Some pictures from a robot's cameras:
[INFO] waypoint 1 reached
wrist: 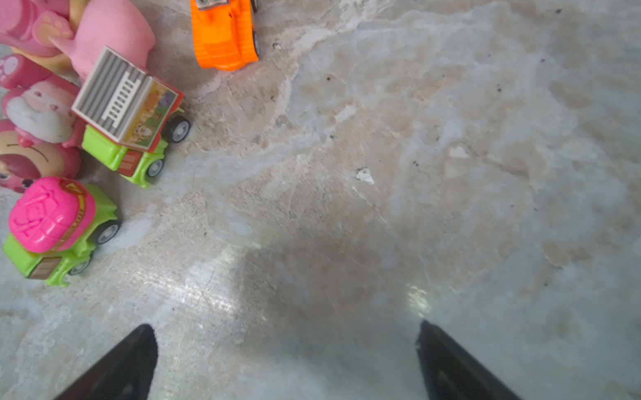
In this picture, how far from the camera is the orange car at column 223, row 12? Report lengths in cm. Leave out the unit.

11.1

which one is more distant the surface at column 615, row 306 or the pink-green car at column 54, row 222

surface at column 615, row 306

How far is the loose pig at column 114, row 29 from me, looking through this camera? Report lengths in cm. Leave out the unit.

11.2

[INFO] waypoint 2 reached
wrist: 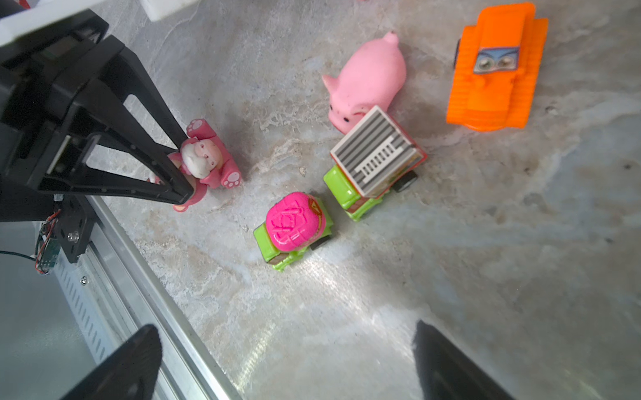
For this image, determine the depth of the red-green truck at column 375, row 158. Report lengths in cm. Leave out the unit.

12.2

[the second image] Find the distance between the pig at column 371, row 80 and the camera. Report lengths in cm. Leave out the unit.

13.4

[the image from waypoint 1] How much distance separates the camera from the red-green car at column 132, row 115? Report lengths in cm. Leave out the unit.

10.0

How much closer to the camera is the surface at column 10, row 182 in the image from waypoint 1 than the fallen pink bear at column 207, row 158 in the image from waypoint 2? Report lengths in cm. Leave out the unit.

5.4

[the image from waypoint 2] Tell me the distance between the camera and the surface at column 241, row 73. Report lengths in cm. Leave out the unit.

20.3

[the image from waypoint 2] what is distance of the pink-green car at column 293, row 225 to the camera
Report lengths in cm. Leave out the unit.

14.2

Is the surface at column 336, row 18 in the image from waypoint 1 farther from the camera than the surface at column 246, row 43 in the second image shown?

nope

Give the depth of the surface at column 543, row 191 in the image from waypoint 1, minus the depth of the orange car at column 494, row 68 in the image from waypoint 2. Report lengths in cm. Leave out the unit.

2.2

